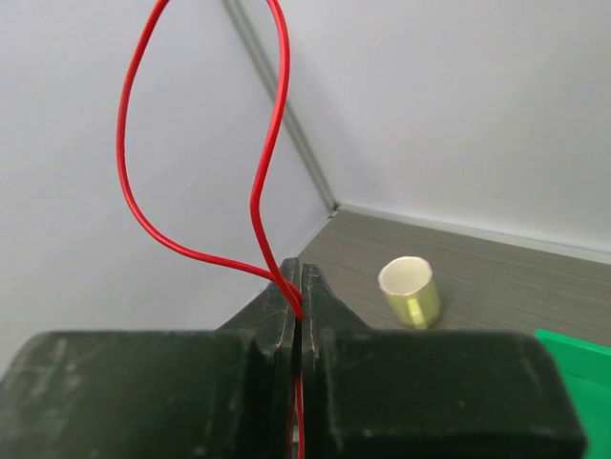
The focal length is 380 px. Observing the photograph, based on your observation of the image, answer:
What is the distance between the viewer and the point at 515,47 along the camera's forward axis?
0.499 m

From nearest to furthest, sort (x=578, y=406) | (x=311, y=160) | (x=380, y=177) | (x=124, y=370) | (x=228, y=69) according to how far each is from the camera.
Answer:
(x=124, y=370) < (x=578, y=406) < (x=228, y=69) < (x=380, y=177) < (x=311, y=160)

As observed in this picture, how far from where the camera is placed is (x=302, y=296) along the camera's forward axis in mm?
105

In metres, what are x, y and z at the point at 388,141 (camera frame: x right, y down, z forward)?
(0.168, -0.181, 0.771)

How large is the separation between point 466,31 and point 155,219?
0.636 m

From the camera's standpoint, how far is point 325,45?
27.94 inches

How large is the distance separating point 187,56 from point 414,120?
0.459 metres

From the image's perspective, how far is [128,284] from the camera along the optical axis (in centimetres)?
74.2

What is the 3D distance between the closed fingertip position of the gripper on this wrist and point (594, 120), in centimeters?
54.6

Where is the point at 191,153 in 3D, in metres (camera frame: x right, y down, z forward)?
(-0.240, -0.157, 0.776)

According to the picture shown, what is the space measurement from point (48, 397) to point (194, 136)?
2.617ft

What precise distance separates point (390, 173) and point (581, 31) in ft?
1.419

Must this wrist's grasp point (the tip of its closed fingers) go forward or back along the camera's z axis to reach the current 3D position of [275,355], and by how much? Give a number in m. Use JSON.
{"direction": "back", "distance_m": 0.104}

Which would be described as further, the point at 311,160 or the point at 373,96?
the point at 311,160

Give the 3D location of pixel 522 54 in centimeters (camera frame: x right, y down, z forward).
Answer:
(29.1, -23.5, 49.9)

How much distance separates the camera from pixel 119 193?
27.50 inches

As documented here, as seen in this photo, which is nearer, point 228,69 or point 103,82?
point 103,82

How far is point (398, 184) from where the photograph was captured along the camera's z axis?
2.759 feet

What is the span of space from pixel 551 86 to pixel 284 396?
23.48 inches

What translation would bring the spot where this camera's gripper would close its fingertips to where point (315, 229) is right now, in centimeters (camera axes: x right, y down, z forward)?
(2.7, -1.5, 88.5)

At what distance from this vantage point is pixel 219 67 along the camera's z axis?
2.554ft

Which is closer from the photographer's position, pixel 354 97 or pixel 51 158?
pixel 51 158

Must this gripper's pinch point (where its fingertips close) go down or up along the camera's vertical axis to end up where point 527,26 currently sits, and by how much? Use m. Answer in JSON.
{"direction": "up", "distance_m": 0.278}

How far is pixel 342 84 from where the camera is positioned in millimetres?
748

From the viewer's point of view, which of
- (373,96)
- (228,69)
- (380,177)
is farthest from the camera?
(380,177)

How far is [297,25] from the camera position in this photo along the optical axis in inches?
28.39

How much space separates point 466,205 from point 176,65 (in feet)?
2.082
